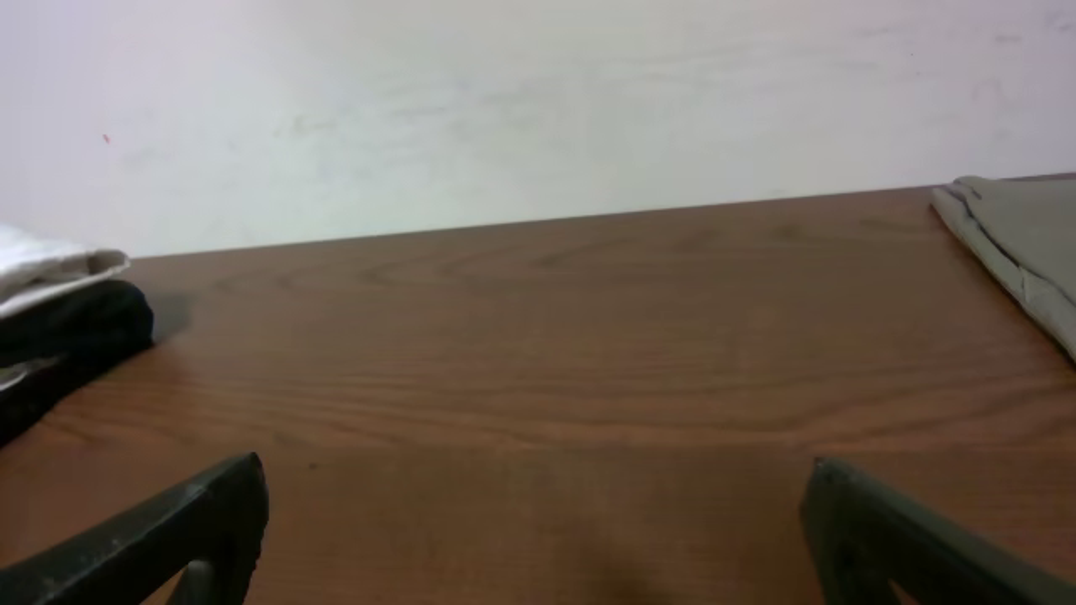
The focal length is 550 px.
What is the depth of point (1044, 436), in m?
0.275
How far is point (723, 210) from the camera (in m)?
0.571
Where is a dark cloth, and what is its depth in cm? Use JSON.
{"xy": [88, 328], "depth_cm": 48.3}
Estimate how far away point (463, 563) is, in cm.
27.2
